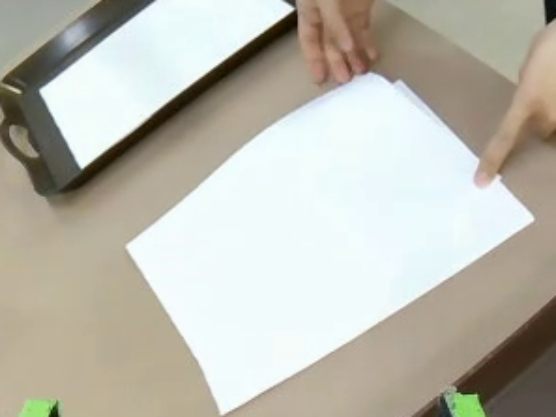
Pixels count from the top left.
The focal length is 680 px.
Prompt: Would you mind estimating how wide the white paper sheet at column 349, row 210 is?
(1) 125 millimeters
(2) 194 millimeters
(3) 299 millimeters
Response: (3)

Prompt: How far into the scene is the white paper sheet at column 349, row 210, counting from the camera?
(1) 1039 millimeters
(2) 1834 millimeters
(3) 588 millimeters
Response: (3)

